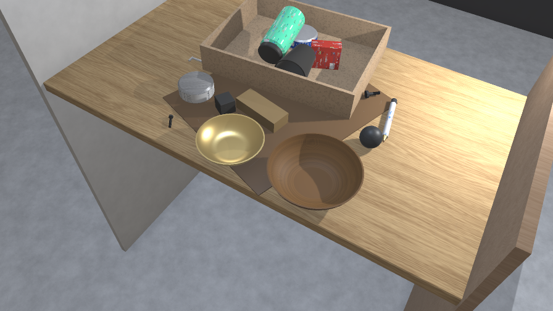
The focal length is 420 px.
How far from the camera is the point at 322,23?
3.899ft

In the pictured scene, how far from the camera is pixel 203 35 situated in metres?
1.199

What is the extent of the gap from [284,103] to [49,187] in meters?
1.386

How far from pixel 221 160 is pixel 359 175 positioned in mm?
288

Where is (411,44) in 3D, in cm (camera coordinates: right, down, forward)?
(85.6, -70.4, 268.4)

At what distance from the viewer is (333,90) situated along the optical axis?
0.952 m

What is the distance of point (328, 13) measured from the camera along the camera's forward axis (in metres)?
1.157

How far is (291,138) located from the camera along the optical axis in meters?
0.883

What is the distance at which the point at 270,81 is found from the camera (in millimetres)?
1021

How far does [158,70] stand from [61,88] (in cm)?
23.5

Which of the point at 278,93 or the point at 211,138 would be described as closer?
the point at 211,138

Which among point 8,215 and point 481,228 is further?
point 8,215

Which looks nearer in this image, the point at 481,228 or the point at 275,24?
the point at 481,228

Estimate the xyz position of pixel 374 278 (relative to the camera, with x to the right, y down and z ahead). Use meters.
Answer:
(0.386, 0.482, 1.663)

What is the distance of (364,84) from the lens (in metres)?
1.018

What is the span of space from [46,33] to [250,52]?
495 millimetres

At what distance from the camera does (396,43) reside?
2.684 metres

